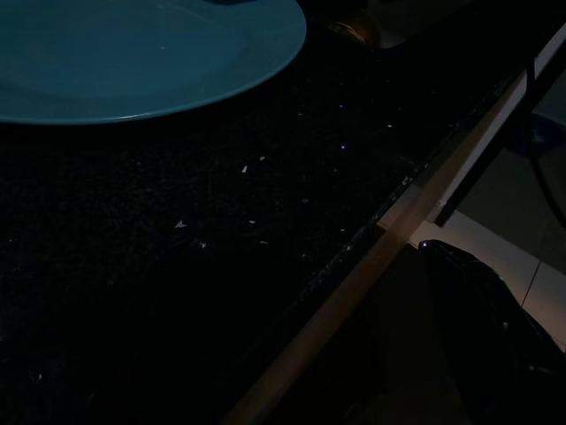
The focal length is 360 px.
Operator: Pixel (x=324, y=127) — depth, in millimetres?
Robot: 184 millimetres.
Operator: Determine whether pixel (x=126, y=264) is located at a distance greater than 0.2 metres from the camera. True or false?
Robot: False.
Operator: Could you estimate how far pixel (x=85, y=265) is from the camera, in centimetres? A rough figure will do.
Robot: 12 centimetres.
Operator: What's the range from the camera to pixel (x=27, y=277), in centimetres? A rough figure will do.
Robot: 11 centimetres.
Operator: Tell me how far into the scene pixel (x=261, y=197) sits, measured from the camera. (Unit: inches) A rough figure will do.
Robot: 6 inches.
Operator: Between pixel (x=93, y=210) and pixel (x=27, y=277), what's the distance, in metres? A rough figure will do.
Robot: 0.03 metres.
